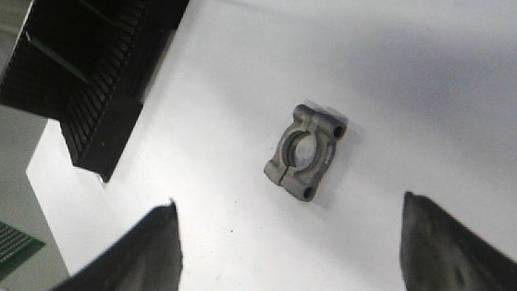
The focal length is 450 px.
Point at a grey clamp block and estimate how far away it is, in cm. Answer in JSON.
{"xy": [301, 180], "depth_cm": 27.1}
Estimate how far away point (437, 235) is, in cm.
9.2
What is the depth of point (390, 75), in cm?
25.9
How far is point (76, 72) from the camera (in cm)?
51.8
